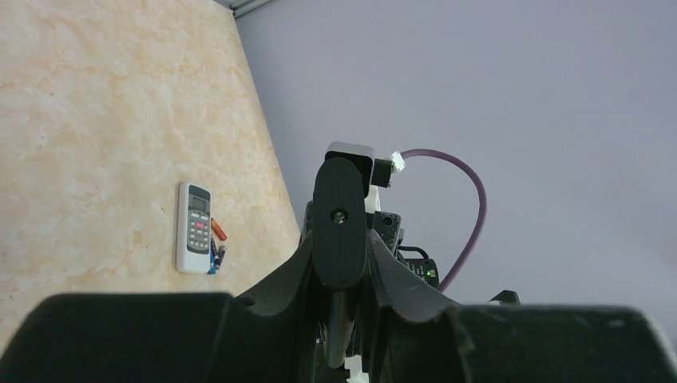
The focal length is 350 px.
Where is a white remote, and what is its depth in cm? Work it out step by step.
Location: (193, 231)
Endpoints: (193, 183), (193, 273)
Size in the image = 273 - 183 = 90 px
Physical size ~ 13.4 cm
Distance = focal length * physical size / size in the image = 350 * 13.4 / 90 = 52.1 cm
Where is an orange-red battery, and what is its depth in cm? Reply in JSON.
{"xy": [217, 229], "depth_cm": 56.6}
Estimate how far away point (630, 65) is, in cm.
65.7
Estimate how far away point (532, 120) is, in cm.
72.0
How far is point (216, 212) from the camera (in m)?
0.584
